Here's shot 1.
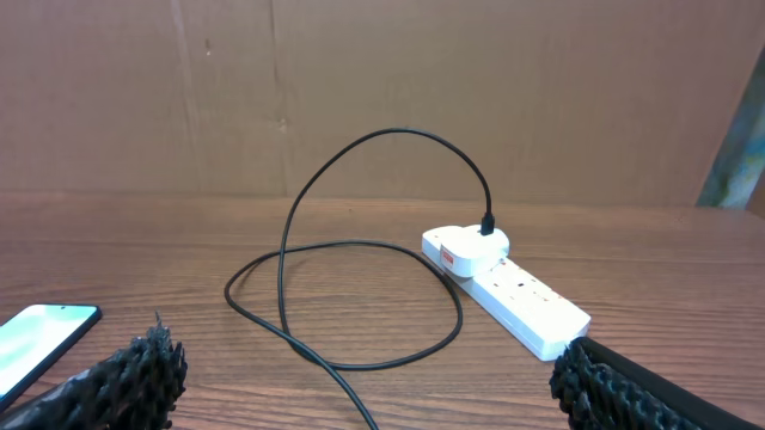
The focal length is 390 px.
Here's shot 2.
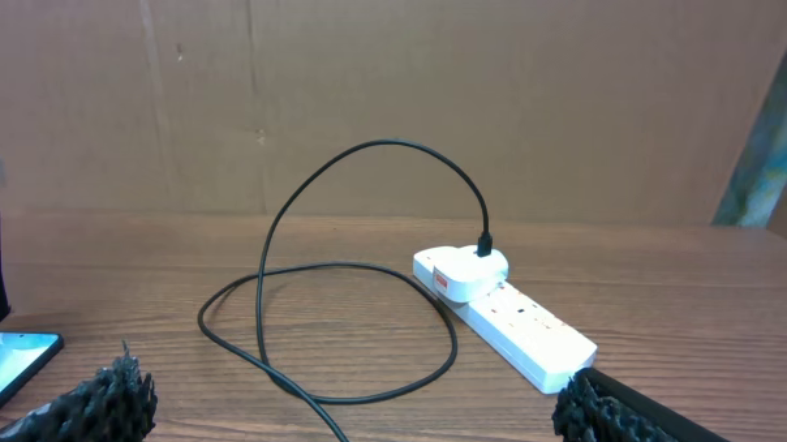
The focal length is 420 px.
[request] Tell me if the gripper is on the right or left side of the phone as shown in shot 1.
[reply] right
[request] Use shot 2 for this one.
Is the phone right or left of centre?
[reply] left
